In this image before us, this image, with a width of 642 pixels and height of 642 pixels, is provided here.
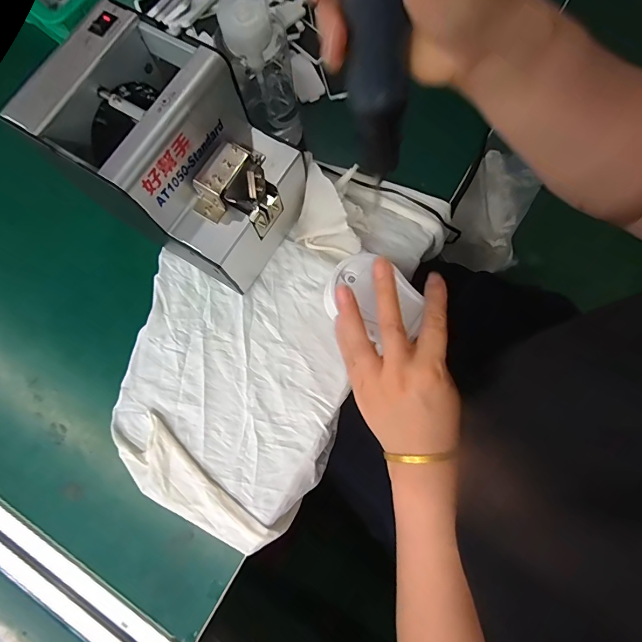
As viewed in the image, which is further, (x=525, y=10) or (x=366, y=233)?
(x=366, y=233)

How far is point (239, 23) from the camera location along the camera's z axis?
30.0 cm

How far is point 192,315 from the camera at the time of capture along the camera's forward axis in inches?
15.06

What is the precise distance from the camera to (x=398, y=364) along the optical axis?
0.284m

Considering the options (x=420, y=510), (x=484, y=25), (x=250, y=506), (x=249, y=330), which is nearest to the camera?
(x=484, y=25)

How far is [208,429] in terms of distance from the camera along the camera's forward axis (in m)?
0.355

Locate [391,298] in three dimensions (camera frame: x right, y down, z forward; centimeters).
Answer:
(5.2, -1.6, 28.2)

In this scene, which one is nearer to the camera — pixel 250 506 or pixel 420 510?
pixel 420 510

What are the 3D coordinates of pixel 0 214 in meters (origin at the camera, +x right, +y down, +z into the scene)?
(-0.731, -0.242, 0.862)

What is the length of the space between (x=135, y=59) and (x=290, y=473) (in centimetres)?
37.4

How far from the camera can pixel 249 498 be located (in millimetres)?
337

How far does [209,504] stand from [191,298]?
0.648 ft

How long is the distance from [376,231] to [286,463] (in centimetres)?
24.3

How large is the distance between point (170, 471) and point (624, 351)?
0.485 meters

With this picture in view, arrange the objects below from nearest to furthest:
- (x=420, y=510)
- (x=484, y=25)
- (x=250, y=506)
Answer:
(x=484, y=25)
(x=420, y=510)
(x=250, y=506)

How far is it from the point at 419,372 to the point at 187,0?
47.4cm

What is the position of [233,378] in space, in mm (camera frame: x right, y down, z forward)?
(-85, 56, 365)

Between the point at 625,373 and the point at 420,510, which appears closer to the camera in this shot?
the point at 420,510

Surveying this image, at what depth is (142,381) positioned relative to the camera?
368mm

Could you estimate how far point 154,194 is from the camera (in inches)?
11.16

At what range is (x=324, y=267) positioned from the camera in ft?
1.249

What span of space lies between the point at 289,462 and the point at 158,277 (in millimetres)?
229

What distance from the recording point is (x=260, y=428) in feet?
1.150
